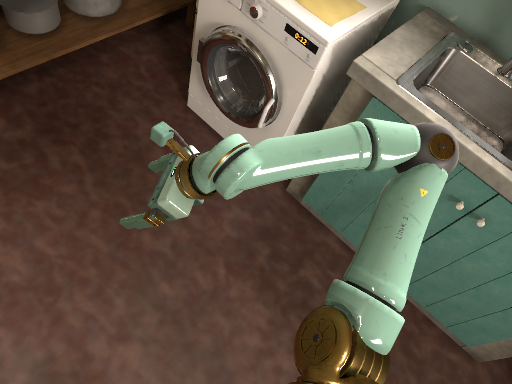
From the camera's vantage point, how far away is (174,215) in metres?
0.559

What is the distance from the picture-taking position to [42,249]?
150.0cm

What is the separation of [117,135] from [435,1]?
155.1 centimetres

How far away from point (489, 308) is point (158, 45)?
7.146 ft

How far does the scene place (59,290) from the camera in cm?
143.8

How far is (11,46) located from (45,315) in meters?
1.249

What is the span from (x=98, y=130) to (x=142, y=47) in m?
0.677

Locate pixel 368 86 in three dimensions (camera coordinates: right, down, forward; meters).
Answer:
(0.375, -0.351, 1.231)

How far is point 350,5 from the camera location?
1376 mm

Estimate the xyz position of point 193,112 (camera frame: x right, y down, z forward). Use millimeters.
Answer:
(-347, -441, 2053)

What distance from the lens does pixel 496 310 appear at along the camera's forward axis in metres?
1.422

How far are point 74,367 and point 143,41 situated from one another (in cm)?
179.5

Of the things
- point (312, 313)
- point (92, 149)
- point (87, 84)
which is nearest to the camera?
point (312, 313)

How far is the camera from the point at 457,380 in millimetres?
1632

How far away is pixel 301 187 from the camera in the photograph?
1.829 metres

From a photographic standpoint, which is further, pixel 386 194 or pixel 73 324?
pixel 73 324

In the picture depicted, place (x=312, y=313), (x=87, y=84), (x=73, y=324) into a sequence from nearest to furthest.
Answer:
(x=312, y=313) → (x=73, y=324) → (x=87, y=84)

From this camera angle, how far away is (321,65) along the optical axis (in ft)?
4.406

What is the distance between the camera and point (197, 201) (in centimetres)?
58.9

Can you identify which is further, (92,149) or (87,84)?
(87,84)

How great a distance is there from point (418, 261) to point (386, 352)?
119.0 centimetres

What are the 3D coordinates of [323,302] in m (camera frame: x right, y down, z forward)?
(0.305, 0.499, 1.669)

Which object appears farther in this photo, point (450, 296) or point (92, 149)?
point (92, 149)
